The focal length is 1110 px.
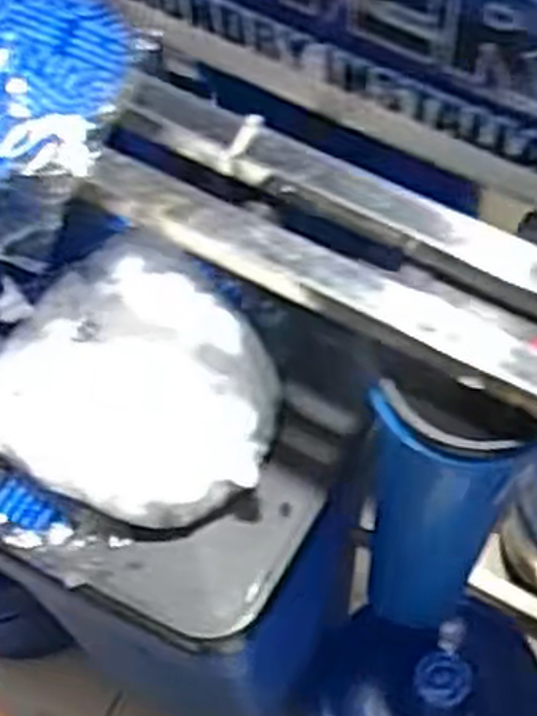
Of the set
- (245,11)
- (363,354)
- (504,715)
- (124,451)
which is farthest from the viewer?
(504,715)

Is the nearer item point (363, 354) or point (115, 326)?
point (115, 326)

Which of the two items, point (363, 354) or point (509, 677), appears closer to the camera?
point (363, 354)

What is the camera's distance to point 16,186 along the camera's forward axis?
656 mm

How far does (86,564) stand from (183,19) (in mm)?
374

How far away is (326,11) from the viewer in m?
0.62

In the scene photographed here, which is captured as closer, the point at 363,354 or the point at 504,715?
the point at 363,354

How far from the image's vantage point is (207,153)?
2.214ft

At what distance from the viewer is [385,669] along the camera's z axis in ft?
3.66

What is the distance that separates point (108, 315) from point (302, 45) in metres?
0.24

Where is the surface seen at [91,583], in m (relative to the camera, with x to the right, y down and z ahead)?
(-0.127, 0.161, 0.790)

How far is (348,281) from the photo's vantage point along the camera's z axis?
0.62 meters

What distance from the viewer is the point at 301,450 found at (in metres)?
0.84

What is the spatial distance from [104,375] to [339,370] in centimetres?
19.4

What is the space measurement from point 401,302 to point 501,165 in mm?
110

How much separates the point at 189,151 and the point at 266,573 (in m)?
0.31

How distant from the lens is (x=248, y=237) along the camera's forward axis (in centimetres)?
64.1

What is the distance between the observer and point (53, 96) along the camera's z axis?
0.67 m

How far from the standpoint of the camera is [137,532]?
0.80 meters

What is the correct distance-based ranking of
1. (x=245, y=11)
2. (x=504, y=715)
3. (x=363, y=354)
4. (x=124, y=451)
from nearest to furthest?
1. (x=245, y=11)
2. (x=124, y=451)
3. (x=363, y=354)
4. (x=504, y=715)

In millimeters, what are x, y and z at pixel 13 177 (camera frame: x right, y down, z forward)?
(-147, -103, 660)

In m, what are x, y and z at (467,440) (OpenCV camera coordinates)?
(0.115, 0.048, 0.639)

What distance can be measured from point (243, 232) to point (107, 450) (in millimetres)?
213
